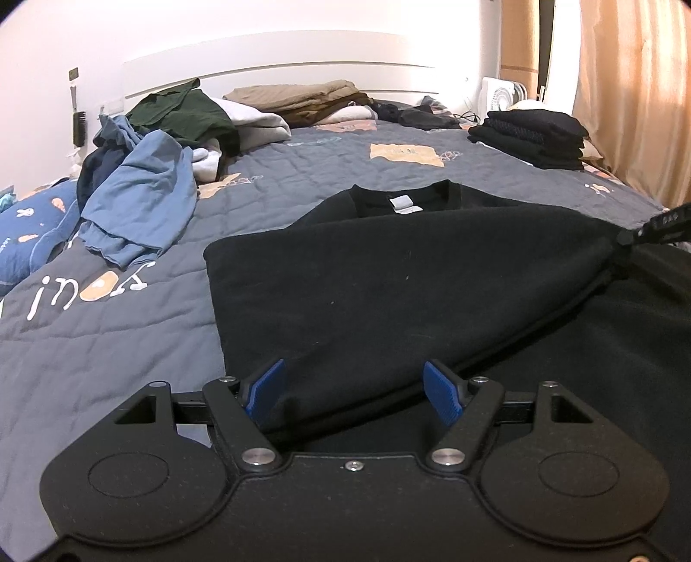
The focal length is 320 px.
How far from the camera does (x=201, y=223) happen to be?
455 mm

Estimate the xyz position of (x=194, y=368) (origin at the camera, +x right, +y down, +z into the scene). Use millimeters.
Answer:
(-126, 65, 226)

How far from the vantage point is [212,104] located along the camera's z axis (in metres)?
0.69

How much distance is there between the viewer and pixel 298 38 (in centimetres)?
122.9

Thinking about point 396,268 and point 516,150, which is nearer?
point 396,268

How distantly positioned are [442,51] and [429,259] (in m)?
1.89

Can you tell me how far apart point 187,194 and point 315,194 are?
0.23m

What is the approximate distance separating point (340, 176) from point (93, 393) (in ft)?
1.85

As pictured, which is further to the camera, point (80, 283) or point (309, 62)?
point (309, 62)

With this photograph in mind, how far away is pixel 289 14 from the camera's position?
1152 mm

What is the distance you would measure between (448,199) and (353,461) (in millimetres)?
458

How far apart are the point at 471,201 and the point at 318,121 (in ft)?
3.24

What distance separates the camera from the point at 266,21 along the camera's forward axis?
1137 millimetres

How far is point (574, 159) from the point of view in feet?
2.56

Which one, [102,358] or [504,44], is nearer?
[102,358]

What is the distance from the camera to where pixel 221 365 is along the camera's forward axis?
0.23 metres

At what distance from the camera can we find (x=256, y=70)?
1.25m

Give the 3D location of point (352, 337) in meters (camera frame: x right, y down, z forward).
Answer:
(-0.002, 0.037, 0.227)

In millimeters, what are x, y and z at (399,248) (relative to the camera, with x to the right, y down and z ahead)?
(42, -35, 299)

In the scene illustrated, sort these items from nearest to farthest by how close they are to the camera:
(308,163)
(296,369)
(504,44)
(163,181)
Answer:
(296,369) → (163,181) → (308,163) → (504,44)

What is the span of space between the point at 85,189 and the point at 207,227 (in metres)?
0.36

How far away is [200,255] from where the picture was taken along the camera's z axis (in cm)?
36.7

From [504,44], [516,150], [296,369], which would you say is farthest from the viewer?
[504,44]
